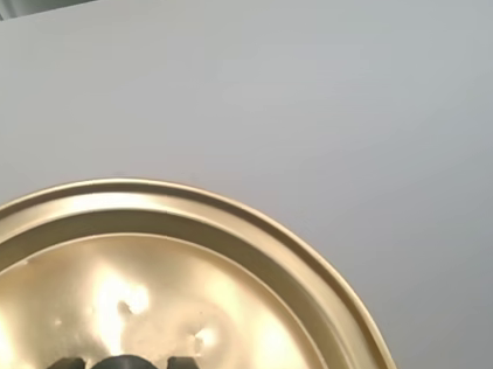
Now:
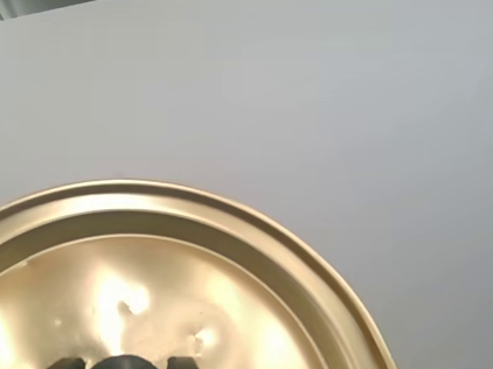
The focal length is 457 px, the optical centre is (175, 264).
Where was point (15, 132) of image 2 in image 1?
[15, 132]
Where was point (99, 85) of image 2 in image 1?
[99, 85]
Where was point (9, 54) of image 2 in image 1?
[9, 54]
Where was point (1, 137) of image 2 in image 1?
[1, 137]
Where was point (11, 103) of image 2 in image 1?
[10, 103]
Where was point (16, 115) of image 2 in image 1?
[16, 114]
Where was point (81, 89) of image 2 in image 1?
[81, 89]
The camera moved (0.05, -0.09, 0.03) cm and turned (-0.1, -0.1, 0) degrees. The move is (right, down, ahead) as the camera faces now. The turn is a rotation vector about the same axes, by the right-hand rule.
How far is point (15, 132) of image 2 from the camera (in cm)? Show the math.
In image 1: (15, 132)
Lens distortion: small
Without the rotation = (15, 132) rotated by (0.1, 0.1, 0) degrees = (16, 131)
Disparity in x = 16 - 15 = 1 px, too small to triangulate
Estimated depth ~ 40.9 cm
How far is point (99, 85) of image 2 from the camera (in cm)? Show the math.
In image 1: (99, 85)
Lens distortion: small
Without the rotation = (99, 85) rotated by (0.1, 0.1, 0) degrees = (100, 84)
Disparity in x = 100 - 99 = 1 px, too small to triangulate
Estimated depth ~ 42.0 cm
